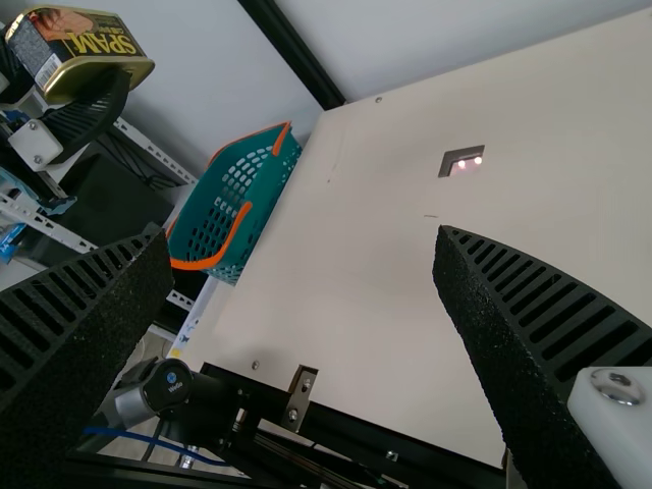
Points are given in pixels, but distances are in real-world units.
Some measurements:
Q: Can you measure the spot at pixel column 635, row 253 to the spot at pixel column 272, row 356?
A: Roughly 46.9 cm.
Q: The spot at pixel column 335, row 331: less than 43 cm from camera? Answer yes or no.
A: no
Q: Is the spot at pixel column 272, row 356 less than 50 cm from the camera? Answer yes or no.
A: no
Q: Could you figure out which of the spot at pixel column 486, row 77 and the spot at pixel column 635, row 253 is farther away?
A: I think the spot at pixel column 486, row 77.
Q: At what distance from the camera does the spot at pixel column 463, row 130 appear?
A: I'd estimate 61.9 cm.
Q: Which one is less deep in the scene, the spot at pixel column 574, row 206 or the spot at pixel column 46, row 218?
A: Should be the spot at pixel column 574, row 206.
